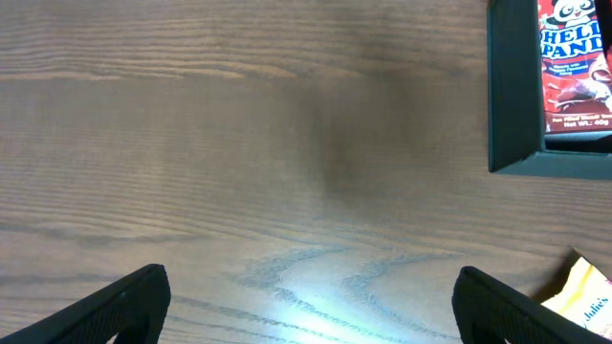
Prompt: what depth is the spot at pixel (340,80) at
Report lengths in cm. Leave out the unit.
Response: 33.5

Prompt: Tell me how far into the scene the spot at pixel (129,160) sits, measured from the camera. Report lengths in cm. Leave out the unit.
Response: 35.4

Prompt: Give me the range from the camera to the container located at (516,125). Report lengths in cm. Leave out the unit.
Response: 25.6

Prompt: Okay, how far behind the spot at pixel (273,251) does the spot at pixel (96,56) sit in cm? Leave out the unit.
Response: 7.5

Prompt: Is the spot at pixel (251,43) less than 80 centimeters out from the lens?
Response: Yes

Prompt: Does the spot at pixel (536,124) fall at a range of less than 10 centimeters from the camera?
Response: No

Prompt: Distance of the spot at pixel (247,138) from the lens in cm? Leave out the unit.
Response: 33.8

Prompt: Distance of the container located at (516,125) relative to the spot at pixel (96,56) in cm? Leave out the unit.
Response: 47.2

